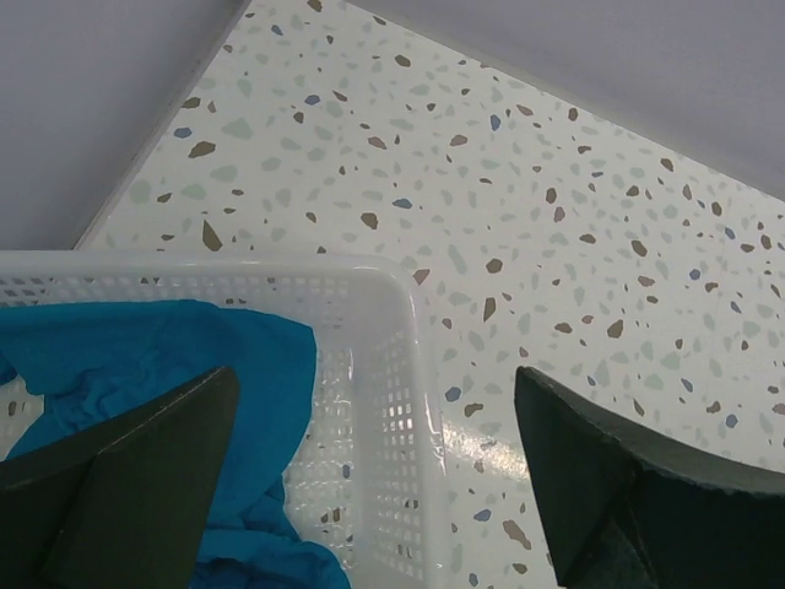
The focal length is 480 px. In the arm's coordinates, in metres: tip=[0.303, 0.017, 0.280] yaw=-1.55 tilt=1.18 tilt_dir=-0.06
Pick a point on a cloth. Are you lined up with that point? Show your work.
Cloth: at (99, 358)
Going straight down, the gripper lands at: (326, 430)
Error right in the picture: about -0.163 m
Error up in the picture: about 0.044 m
Picture right, in the arm's axes = (cos(yaw), sin(yaw)) = (cos(-1.55), sin(-1.55)) = (0.021, -1.000)
Picture up, in the arm's axes = (-sin(yaw), cos(yaw)) = (1.000, 0.021)
Move = error right * picture right + error up * picture up = -0.163 * (0.021, -1.000) + 0.044 * (1.000, 0.021) = (0.041, 0.164) m
New position = tip + move = (0.303, 0.017) + (0.041, 0.164) = (0.344, 0.181) m
Length of the move = sqrt(0.041^2 + 0.164^2) = 0.169 m
Lined up (within 0.02 m)? 0.169 >= 0.02, so no
